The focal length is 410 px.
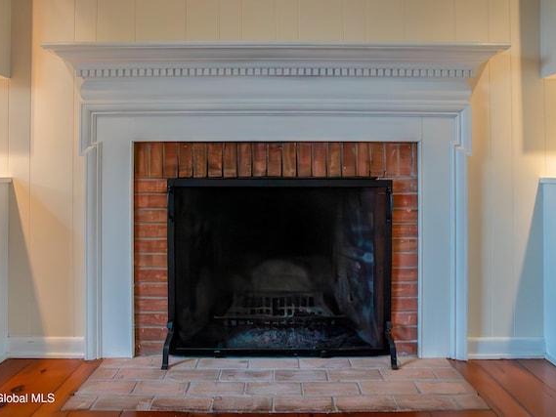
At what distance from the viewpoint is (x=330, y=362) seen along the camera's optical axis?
67.9 inches

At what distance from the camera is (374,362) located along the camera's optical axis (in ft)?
5.70

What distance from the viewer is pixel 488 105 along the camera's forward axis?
6.02 feet

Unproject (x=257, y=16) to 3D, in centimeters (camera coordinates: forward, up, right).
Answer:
(178, 84, -9)

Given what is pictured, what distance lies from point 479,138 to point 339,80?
2.23 feet

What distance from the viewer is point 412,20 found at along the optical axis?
180 cm

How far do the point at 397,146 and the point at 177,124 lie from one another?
96 cm

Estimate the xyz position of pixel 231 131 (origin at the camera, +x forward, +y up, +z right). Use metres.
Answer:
(1.75, 0.33, -0.20)

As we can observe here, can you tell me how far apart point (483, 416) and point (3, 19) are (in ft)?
7.96

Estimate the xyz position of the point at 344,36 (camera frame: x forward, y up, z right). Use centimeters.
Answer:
(179, 75, 29)

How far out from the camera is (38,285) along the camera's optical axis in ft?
5.87

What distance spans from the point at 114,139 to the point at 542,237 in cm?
194

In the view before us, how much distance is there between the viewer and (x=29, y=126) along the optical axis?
5.84ft

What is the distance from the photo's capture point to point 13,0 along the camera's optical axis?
1773 mm

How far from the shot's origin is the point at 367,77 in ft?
5.71

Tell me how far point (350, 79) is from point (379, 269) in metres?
0.82

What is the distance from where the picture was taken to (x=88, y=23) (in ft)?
5.80

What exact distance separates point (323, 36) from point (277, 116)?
413 mm
